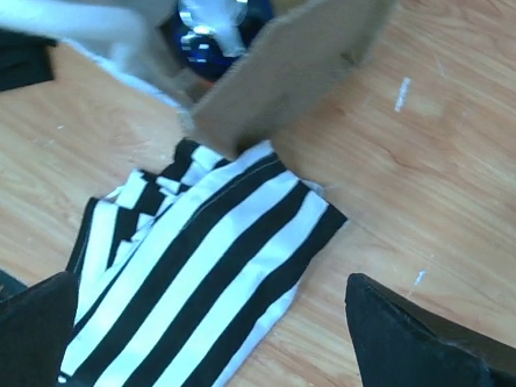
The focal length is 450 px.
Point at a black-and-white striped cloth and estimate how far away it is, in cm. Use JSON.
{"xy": [192, 257], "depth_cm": 35.8}
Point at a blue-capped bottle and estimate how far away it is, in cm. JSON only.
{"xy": [223, 8], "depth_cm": 18.8}
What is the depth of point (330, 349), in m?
0.37
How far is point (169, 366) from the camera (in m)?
0.37
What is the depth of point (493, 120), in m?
0.34
